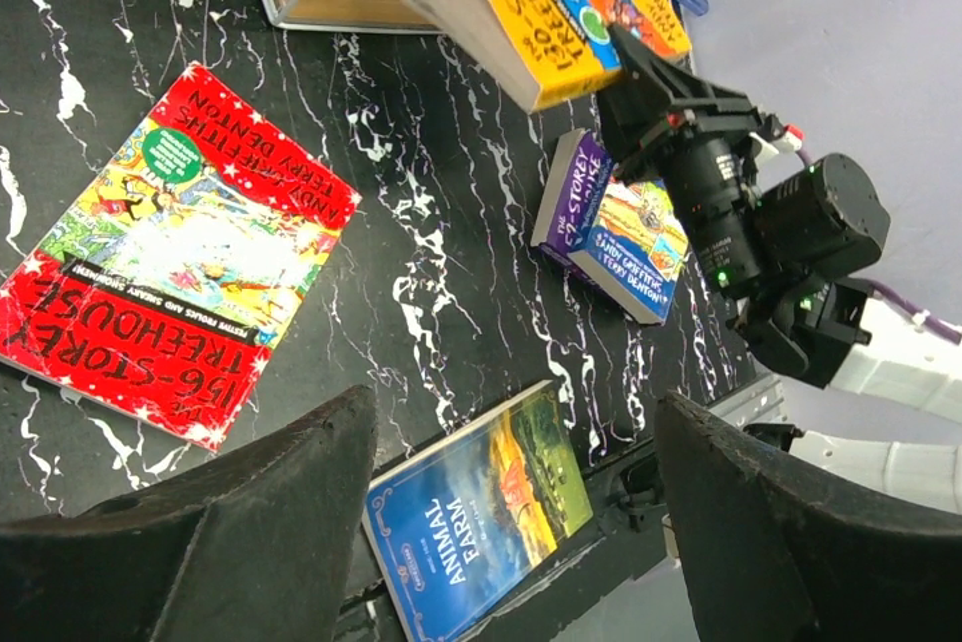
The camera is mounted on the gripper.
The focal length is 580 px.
<question>What's the biggest dimension of the cover @ (x=142, y=310), in millimeters? Format: JSON</question>
<answer>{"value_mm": 195}</answer>
<question>Of the two, the cover @ (x=142, y=310) and the yellow-spined book @ (x=539, y=40), which is closest to the camera? Format: JSON</question>
<answer>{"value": "cover"}</answer>
<question>What is the distance between the cover @ (x=142, y=310) and the yellow-spined book @ (x=539, y=40), measured point to point, in millimeters? Format: JSON</question>
<answer>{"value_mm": 283}</answer>
